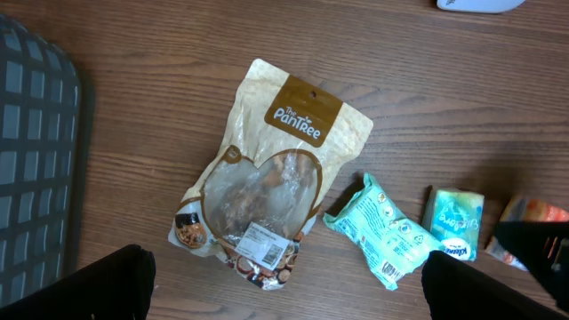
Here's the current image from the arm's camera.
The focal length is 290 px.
The Euclidean distance from the surface at (407,52) to the surface at (342,292) measures 0.292 m.
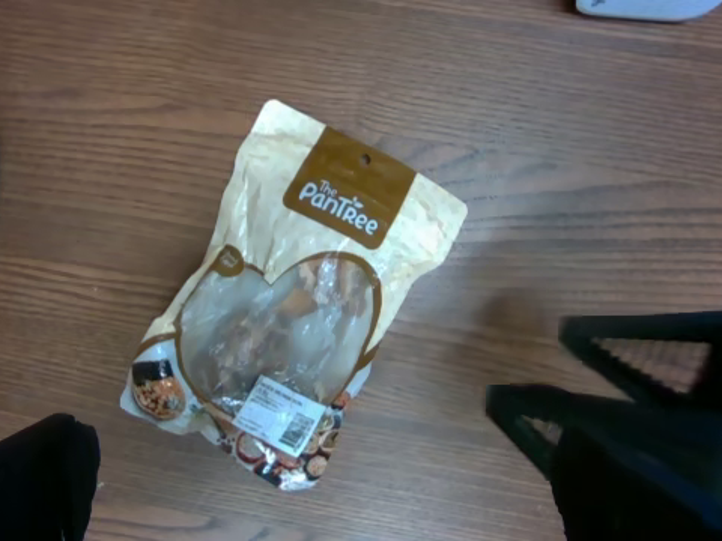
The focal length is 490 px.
The Euclidean distance from the surface at (488,86) to the surface at (420,181) measures 0.082 m.
